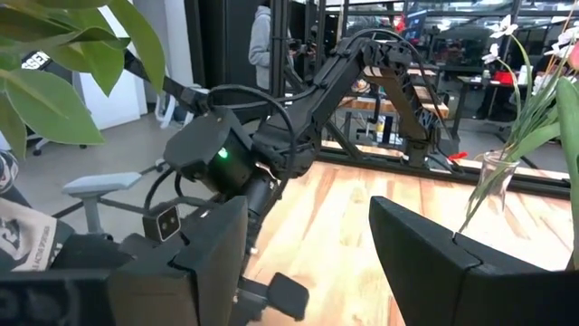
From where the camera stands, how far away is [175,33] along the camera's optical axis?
12.138ft

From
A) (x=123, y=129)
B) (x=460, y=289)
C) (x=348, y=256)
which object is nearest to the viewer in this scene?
(x=460, y=289)

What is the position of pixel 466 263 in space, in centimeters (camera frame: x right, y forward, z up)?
(3.7, 6.1, -2.2)

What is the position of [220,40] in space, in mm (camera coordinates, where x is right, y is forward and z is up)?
(-821, 3558, 1452)

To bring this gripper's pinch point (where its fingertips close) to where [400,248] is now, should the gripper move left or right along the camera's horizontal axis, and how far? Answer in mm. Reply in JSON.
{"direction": "right", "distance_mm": 22}

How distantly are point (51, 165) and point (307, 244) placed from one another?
3.24 metres

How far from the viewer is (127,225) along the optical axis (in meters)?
1.94

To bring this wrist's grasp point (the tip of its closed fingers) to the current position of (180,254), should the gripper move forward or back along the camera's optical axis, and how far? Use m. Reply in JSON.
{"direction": "back", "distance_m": 0.046}

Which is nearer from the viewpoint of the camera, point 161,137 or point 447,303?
point 447,303

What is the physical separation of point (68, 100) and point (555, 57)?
1.787 feet

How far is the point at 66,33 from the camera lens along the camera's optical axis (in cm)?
10.0

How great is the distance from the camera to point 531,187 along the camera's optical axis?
642mm

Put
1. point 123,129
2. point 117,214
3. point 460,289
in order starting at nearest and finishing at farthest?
1. point 460,289
2. point 117,214
3. point 123,129

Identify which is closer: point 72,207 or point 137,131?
point 72,207

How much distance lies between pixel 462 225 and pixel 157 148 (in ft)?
10.62

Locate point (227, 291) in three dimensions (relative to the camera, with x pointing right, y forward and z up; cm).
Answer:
(-1.7, 8.0, -3.6)

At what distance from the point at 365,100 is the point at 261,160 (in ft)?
4.89

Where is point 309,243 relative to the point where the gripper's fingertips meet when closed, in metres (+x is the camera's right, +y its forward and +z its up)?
(0.023, 0.348, -0.109)

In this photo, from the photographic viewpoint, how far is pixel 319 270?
40.2cm

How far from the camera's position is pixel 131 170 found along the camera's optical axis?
8.868 feet

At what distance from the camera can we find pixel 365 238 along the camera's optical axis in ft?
1.55

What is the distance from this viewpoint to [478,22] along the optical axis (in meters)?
3.65

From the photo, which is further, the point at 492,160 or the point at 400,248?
the point at 492,160

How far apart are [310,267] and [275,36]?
552 millimetres

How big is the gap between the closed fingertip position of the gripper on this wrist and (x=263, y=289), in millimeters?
204

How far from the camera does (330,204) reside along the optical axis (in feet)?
1.87

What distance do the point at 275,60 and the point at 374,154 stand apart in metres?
0.35
